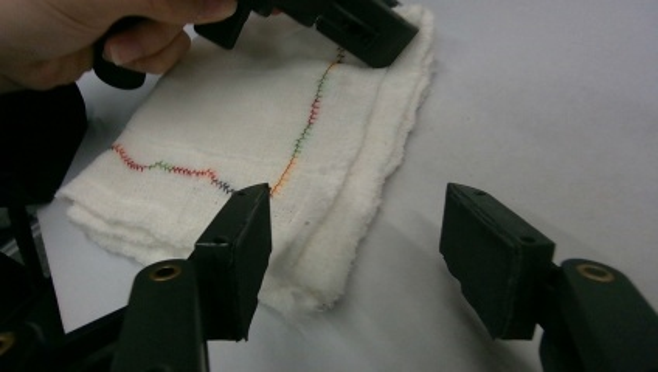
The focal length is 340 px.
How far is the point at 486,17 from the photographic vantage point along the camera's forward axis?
0.563 feet

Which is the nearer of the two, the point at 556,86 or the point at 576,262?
the point at 576,262

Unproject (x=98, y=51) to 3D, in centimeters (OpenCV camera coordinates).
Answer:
(-11.4, -6.6, 16.5)

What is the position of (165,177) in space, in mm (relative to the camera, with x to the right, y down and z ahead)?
(-78, -4, 160)

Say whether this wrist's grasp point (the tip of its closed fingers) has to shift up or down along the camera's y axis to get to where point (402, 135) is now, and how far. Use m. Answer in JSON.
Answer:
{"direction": "up", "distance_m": 0.028}

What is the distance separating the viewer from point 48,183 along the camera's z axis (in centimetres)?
18.1

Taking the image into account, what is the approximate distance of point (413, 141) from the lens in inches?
5.61

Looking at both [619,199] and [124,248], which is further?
[124,248]

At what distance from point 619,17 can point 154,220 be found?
22.7cm

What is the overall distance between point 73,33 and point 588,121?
207 mm

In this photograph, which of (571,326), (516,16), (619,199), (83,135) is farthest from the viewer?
(83,135)

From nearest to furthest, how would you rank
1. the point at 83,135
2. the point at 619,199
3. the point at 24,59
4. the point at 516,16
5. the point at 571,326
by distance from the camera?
the point at 571,326
the point at 619,199
the point at 24,59
the point at 516,16
the point at 83,135

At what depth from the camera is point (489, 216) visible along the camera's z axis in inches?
2.92

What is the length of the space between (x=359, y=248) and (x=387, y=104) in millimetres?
66

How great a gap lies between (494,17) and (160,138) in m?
0.182

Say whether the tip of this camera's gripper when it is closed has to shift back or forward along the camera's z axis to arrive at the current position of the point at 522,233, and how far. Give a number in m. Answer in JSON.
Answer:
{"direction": "back", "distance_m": 0.046}

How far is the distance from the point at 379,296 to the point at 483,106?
0.092 metres

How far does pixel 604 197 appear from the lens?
113mm

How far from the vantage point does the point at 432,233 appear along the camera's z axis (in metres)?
0.120

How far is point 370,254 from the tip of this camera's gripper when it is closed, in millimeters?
21

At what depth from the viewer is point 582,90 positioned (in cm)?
13.6

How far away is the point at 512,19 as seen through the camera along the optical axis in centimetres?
16.7

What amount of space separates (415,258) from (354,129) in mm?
60

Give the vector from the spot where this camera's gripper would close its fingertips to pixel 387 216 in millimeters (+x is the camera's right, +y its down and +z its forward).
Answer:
(13, 5, 15)

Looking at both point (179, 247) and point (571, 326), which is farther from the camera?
point (179, 247)

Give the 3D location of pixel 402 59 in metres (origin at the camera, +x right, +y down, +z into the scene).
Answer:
(0.035, -0.059, 0.157)

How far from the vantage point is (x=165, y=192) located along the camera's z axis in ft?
0.509
